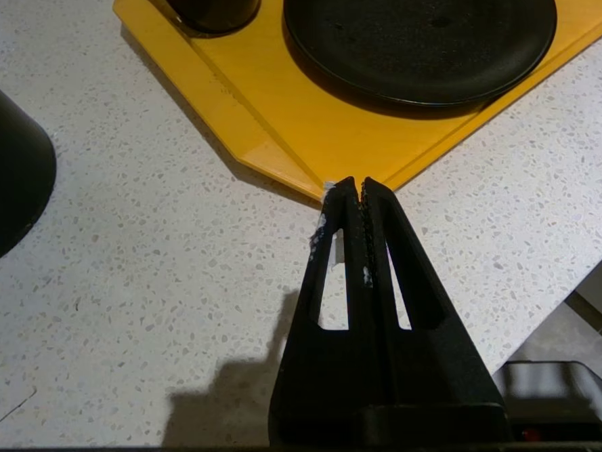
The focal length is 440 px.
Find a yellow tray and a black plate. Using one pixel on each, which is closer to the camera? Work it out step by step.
Yellow tray: at (313, 139), depth ≈ 29.6 cm
Black plate: at (430, 34), depth ≈ 32.7 cm
Depths: 29.6 < 32.7
Closer: yellow tray
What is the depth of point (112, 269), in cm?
25.9
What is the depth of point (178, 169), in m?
0.29
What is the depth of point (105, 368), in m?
0.23
